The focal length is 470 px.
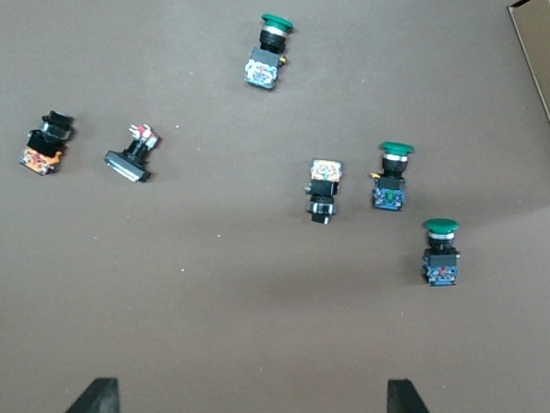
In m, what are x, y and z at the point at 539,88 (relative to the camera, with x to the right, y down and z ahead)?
(0.310, -0.138, 0.545)

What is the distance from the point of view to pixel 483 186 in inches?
22.51

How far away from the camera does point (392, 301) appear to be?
602 millimetres

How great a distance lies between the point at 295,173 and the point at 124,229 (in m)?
0.233

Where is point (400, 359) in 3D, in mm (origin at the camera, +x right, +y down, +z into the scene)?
(167, 205, 615)

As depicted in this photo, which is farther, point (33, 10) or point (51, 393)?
point (51, 393)

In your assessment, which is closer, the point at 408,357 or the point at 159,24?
the point at 159,24

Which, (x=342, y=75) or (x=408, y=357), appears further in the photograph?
(x=408, y=357)

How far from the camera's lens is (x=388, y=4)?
543 mm

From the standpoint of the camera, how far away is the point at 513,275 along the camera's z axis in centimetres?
58.8

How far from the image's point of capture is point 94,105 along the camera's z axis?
58.0cm

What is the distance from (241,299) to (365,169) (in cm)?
23.2

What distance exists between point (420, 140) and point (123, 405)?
1.767ft

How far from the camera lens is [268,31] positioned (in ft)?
1.747

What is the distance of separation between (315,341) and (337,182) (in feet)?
0.708

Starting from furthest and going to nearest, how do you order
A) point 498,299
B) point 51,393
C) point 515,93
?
point 51,393 → point 498,299 → point 515,93

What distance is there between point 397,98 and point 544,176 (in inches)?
8.07

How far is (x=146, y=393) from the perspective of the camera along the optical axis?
64.3cm

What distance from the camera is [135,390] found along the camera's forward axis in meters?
0.643

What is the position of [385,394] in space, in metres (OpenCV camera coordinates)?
(0.151, 0.256, 0.624)

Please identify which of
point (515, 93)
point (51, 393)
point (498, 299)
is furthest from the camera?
point (51, 393)

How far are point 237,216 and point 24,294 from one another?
12.38 inches

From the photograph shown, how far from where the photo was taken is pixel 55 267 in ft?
2.031
